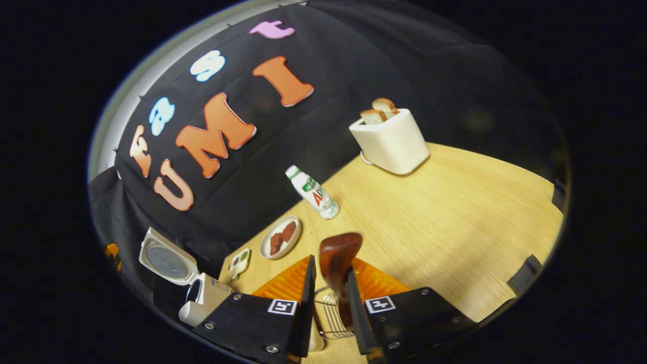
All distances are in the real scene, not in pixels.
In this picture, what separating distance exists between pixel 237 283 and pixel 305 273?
0.627 m

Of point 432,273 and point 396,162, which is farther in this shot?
point 396,162

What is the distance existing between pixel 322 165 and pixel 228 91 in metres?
0.652

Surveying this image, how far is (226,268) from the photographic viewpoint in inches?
26.28

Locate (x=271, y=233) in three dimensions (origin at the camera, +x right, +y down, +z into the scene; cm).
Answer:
(-21.9, 22.1, 60.5)

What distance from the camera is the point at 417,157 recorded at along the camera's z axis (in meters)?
0.354

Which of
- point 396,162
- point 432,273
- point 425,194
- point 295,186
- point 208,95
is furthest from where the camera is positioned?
point 208,95

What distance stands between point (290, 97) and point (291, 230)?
25.52 inches

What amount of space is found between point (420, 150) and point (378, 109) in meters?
0.163

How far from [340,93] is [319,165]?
16.97 inches

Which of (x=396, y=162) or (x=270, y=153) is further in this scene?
(x=270, y=153)

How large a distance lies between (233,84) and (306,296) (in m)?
0.889

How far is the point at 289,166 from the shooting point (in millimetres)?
767

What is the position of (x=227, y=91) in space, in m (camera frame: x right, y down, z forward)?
(-0.467, -0.508, 0.542)

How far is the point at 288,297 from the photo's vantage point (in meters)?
0.074

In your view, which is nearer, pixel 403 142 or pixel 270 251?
pixel 403 142

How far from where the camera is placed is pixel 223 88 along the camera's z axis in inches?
20.79

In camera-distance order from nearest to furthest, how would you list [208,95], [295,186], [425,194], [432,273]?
1. [432,273]
2. [425,194]
3. [295,186]
4. [208,95]

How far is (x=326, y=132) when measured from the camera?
73.9 cm

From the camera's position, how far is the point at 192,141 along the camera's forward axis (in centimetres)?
57.9

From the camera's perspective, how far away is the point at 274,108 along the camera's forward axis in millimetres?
640

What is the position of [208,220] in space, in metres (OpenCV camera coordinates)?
(-0.713, 0.242, 0.780)

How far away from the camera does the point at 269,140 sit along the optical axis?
69.3 cm
